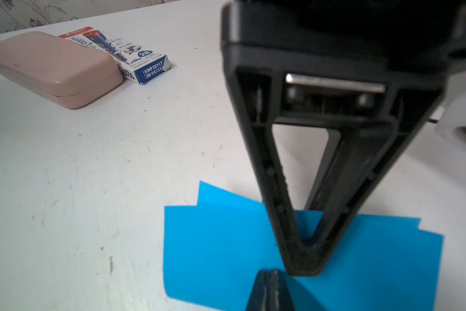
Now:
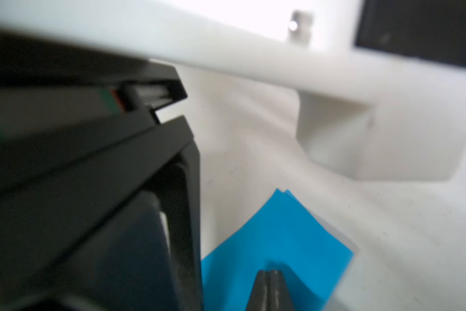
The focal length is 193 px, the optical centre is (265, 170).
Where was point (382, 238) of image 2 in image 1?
out of view
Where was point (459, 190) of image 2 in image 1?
out of view
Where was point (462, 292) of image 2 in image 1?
out of view
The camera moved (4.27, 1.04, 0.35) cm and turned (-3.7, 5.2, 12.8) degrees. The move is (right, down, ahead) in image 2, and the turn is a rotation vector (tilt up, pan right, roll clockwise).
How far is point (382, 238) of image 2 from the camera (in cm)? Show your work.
Match in image 1: out of view, so can't triangulate
Estimated depth ≈ 10.9 cm
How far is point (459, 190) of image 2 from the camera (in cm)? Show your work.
Match in image 1: out of view, so can't triangulate
Estimated depth ≈ 12.0 cm
